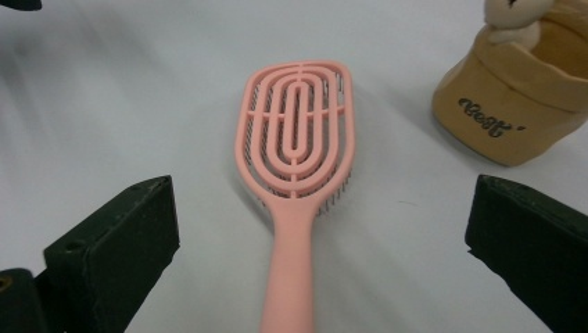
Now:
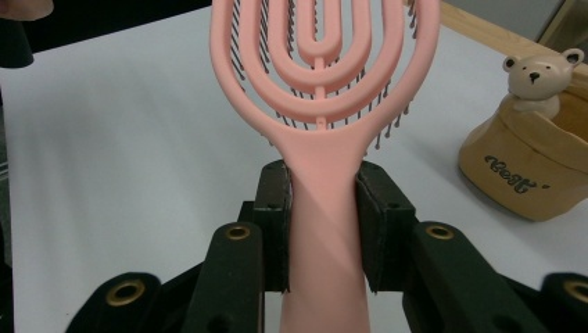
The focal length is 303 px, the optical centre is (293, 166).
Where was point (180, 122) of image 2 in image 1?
[126, 85]
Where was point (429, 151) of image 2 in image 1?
[401, 99]
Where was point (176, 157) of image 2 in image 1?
[123, 124]
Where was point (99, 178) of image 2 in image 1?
[35, 154]
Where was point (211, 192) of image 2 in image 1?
[164, 160]
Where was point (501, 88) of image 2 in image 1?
[476, 19]
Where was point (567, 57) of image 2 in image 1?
out of view
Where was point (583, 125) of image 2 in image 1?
[563, 57]
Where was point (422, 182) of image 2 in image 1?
[393, 132]
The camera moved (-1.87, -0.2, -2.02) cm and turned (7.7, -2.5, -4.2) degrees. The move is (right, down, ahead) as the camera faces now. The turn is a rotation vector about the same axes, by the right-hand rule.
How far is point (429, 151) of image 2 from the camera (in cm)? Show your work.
In image 1: (401, 99)
Lens distortion: small
With the camera's turn undone = (401, 99) rotated by (-7.7, 2.5, 4.2) degrees = (417, 148)
Shift in x = 417 - 429 = -12 px
Pixels from centre = 417 - 293 = 124 px
Depth = (focal length · move right - pixels from centre · move ahead) / shift = (303 · (-1.87) - 124 · (-2.02)) / (-12) = (-566.61 - (-250.48)) / (-12) = -316.13 / (-12) = 26.3 cm
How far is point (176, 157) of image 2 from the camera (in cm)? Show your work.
In image 1: (123, 124)
Lens distortion: small
With the camera's turn undone = (123, 124) rotated by (-7.7, 2.5, 4.2) degrees = (144, 154)
Shift in x = 144 - 176 = -32 px
Pixels from centre = 144 - 293 = -149 px
Depth = (focal length · move right - pixels from centre · move ahead) / shift = (303 · (-1.87) - (-149) · (-2.02)) / (-32) = (-566.61 - 300.98) / (-32) = -867.59 / (-32) = 27.1 cm
